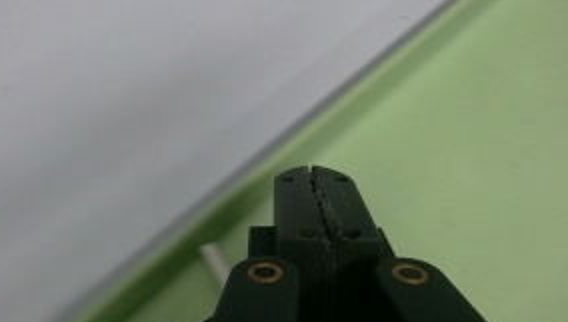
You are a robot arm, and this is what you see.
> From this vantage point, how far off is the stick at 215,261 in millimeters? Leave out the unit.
119
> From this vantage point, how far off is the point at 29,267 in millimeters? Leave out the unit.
115
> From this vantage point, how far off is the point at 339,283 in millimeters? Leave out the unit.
78
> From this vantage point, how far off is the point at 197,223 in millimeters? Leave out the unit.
114
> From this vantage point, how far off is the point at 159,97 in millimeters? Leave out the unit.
140
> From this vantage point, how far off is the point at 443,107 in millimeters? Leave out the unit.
151
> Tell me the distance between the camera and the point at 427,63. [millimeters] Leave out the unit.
156
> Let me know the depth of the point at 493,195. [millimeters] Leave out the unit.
140
